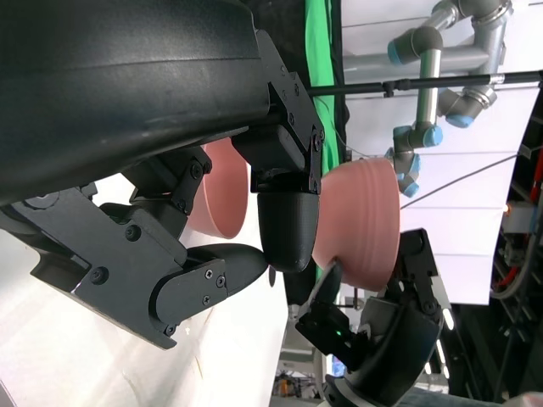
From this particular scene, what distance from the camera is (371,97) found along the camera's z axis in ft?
6.296

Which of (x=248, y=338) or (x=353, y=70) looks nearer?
(x=248, y=338)

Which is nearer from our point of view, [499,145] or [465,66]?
[465,66]

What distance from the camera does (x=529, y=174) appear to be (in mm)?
4460

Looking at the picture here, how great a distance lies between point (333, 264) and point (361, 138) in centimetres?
188.9

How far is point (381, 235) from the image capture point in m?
0.245

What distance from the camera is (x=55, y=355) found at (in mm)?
196

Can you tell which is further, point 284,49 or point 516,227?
point 516,227

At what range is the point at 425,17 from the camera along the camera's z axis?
1859mm

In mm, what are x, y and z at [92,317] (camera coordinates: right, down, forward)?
(-124, 77, 225)

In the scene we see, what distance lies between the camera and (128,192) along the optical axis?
26.7cm

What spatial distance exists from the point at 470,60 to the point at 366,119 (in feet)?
1.950

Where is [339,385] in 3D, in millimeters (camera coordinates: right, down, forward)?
(51, 146, 268)

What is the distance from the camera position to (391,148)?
5.213 ft

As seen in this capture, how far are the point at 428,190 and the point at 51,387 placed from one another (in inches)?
90.48

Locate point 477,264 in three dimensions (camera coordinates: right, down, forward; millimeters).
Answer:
(1419, 427, 2353)

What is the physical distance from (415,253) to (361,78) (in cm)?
172.2

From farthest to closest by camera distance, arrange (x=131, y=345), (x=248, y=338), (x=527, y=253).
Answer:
(x=527, y=253) → (x=248, y=338) → (x=131, y=345)

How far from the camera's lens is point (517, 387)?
393.7 cm

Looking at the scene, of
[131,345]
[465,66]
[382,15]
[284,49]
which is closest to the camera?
[131,345]

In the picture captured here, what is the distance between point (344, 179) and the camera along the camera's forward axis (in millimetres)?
273

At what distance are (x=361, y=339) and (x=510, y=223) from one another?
16.795 feet

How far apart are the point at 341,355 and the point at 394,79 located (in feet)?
5.767
